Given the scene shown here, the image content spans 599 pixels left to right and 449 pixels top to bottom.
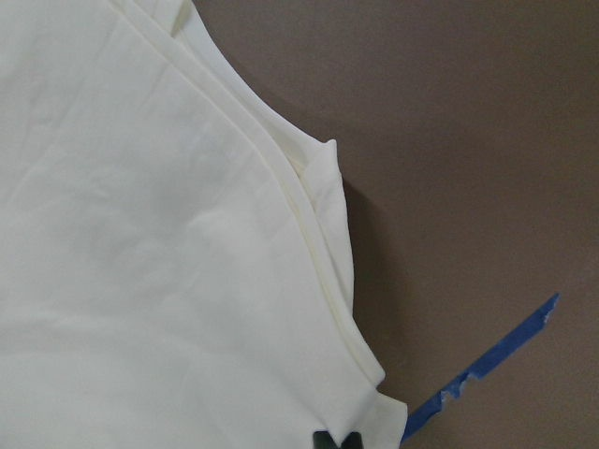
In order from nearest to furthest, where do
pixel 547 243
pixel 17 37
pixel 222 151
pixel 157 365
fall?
pixel 547 243
pixel 222 151
pixel 157 365
pixel 17 37

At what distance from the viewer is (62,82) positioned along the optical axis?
0.333 m

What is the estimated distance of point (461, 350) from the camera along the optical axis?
26.6 centimetres

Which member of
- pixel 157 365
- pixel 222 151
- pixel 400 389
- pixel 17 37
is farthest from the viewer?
pixel 17 37

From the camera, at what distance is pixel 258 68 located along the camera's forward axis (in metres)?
0.293

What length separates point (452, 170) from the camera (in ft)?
0.864

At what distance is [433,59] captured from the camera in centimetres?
26.4

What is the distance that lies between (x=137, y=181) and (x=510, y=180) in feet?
0.829

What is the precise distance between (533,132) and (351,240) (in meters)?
0.124

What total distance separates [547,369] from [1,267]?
0.409 metres

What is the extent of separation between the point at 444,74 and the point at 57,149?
28.8 centimetres

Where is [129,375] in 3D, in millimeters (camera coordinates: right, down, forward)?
(-130, 116, 328)

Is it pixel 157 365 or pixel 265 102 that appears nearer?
pixel 265 102

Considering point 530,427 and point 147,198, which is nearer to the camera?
point 530,427

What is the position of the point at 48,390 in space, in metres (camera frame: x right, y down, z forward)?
(-0.206, 0.137, 0.352)

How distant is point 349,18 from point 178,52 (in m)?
0.120

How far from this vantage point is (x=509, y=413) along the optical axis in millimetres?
260

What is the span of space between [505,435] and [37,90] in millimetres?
412

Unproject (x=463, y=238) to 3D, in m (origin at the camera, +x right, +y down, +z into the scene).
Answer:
(0.099, 0.010, 0.263)

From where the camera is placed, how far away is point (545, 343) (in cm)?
25.3

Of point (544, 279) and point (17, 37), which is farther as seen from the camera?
point (17, 37)

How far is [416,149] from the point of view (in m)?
0.268

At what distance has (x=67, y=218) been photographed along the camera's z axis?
33.7 cm
